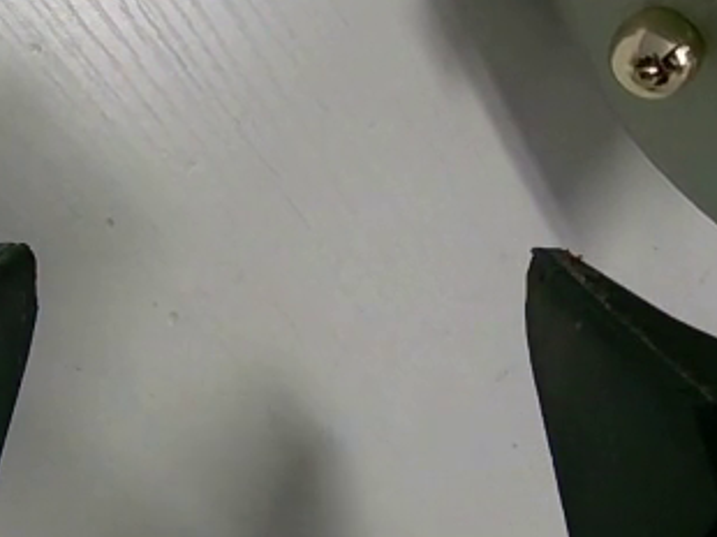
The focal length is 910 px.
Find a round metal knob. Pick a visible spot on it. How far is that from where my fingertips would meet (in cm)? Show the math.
Where the fingertips would meet: at (276, 266), depth ≈ 14.9 cm
Round metal knob: at (658, 49), depth ≈ 22.8 cm
Forward = object depth − fingertip depth = 22.8 − 14.9 = 7.9 cm
Right of the fingertips ≈ 9.3 cm
Down from the fingertips ≈ -4.5 cm
Distance = √(forward² + right² + down²) = √(7.9² + 9.3² + (-4.5)²) = 13.0 cm
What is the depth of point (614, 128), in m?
0.331
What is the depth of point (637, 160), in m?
0.345
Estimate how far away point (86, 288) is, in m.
0.227
